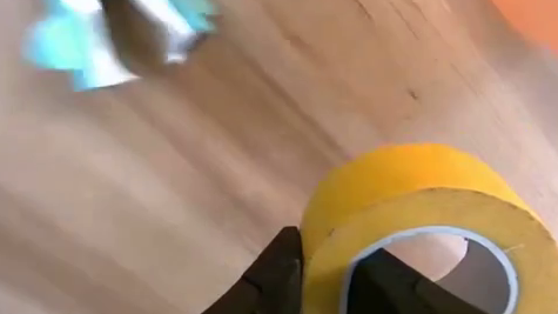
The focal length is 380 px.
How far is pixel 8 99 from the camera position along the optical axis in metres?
0.147

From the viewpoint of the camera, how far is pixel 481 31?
0.136 metres

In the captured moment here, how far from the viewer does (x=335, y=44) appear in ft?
0.454

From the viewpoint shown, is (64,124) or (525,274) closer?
(525,274)

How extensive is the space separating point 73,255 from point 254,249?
0.085 m

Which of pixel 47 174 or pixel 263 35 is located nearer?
pixel 263 35

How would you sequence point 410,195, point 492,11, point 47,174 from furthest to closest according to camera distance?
point 47,174 → point 492,11 → point 410,195

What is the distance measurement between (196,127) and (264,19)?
0.048 metres

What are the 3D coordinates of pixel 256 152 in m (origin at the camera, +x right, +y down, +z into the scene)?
(-0.009, -0.002, 0.156)

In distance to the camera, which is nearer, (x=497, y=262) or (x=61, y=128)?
(x=497, y=262)

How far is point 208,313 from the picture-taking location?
0.061 meters

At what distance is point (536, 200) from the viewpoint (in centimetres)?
16.5

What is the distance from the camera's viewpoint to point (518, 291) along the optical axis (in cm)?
8.7

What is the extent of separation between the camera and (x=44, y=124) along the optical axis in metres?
0.151

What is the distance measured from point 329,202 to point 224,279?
112 millimetres

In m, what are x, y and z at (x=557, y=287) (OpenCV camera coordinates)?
(0.066, 0.031, 0.087)

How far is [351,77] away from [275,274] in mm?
91

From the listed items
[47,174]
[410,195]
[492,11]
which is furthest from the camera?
[47,174]

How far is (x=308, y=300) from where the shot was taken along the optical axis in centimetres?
8.5

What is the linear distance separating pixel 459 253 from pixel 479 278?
0.281 feet

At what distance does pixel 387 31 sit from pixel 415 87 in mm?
24

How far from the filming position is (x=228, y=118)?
150 mm

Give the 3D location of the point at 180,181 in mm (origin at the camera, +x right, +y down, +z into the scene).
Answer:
(-42, 11, 161)
